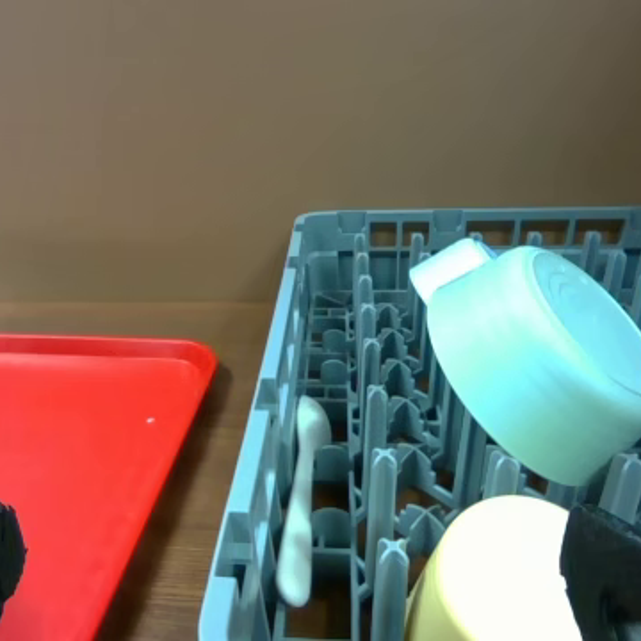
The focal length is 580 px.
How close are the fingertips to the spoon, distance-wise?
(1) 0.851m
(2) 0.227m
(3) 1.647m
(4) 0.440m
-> 2
